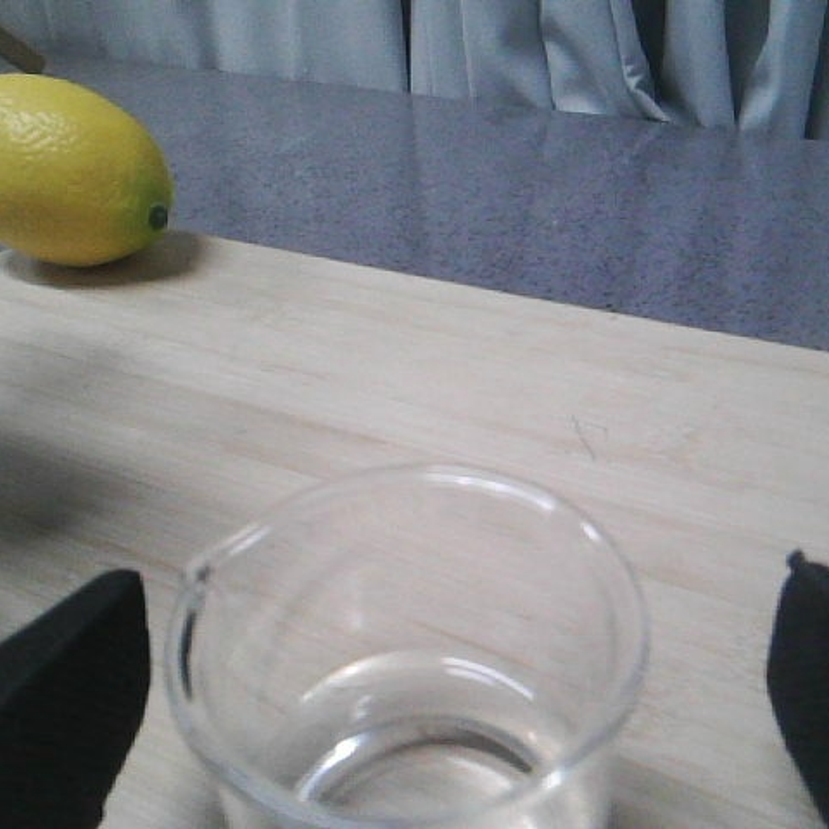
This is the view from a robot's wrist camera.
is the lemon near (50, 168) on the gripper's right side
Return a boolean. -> False
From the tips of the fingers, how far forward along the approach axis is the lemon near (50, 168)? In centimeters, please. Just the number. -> 19.1
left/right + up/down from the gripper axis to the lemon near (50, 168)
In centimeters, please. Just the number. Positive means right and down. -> -13.6, -4.3
